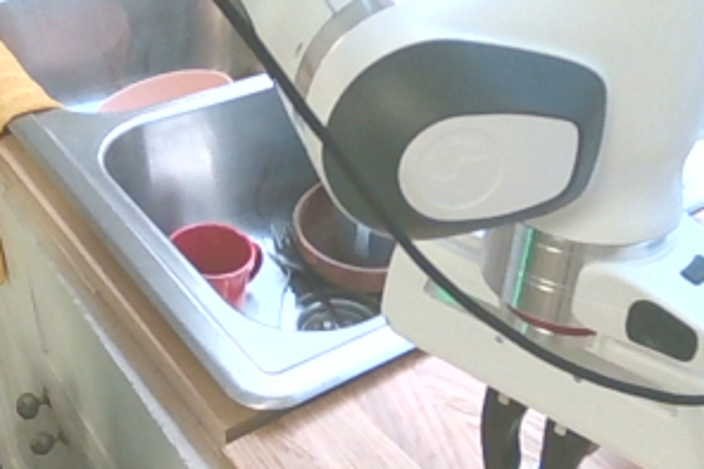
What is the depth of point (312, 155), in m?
0.374
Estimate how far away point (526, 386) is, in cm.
48.7
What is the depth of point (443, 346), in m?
0.517
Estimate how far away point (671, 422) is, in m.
0.434
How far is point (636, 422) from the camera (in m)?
0.448
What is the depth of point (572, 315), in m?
0.421
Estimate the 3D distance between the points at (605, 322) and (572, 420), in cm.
8.1
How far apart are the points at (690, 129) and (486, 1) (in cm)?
10.3
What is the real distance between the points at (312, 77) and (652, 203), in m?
0.153
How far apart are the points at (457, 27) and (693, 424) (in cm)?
21.7
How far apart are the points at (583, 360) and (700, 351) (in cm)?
7.2
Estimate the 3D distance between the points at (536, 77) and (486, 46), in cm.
2.1
